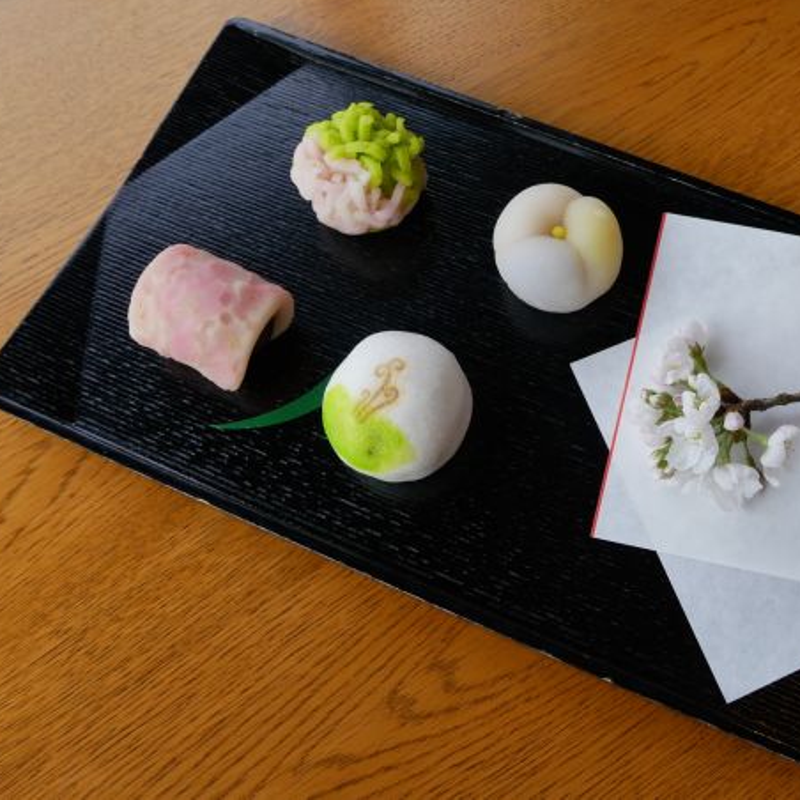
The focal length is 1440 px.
check: width of the white flower-shaped sweet at pixel column 558, row 248 < 11 cm?
yes
check: width of the white round mochi at pixel column 397, row 406 < 7.1 cm?
yes
check: width of the pink marbled roll sweet at pixel column 206, row 312 < 2 cm?
no
Depth of the pink marbled roll sweet at pixel column 206, row 312 from the viewer? [cm]
47.0 cm
the depth at the white round mochi at pixel column 397, row 406? [cm]
45.9 cm
